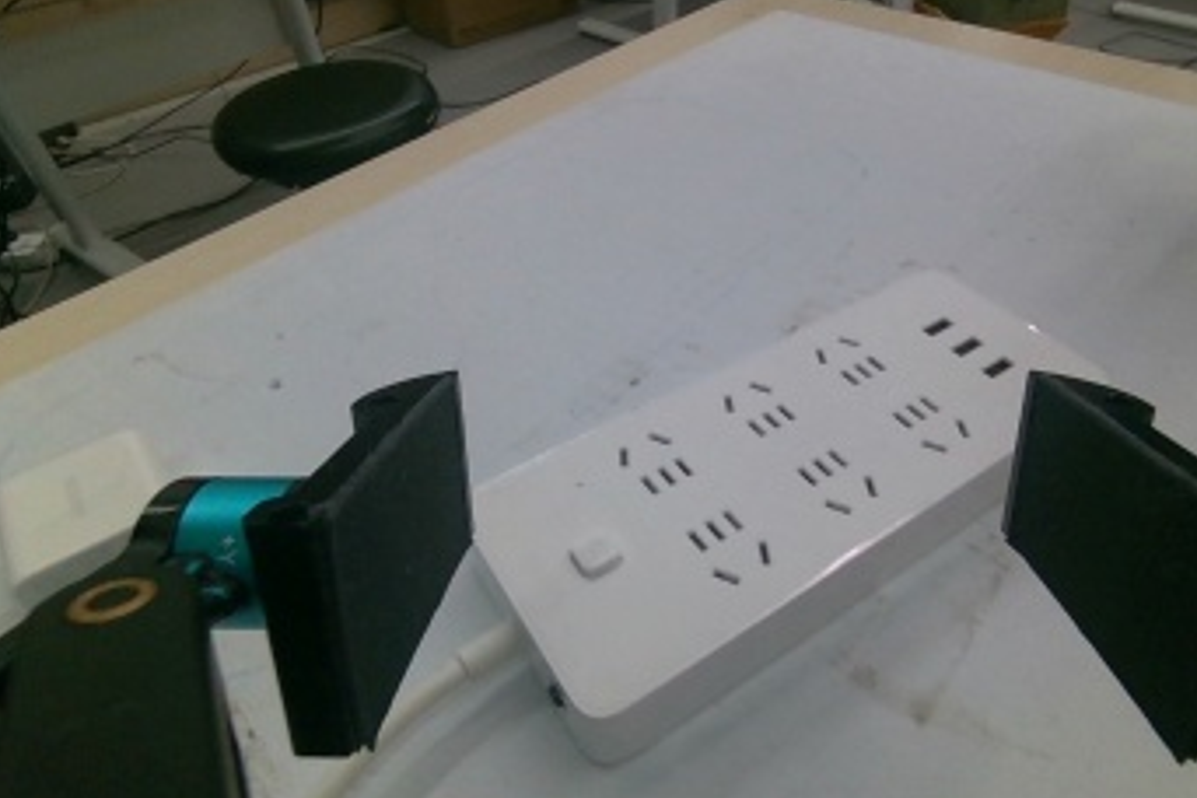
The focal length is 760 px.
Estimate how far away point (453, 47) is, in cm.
241.3
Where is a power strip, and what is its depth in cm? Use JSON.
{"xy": [684, 540], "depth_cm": 22.0}
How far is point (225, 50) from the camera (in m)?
1.619
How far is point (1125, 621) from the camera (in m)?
0.083
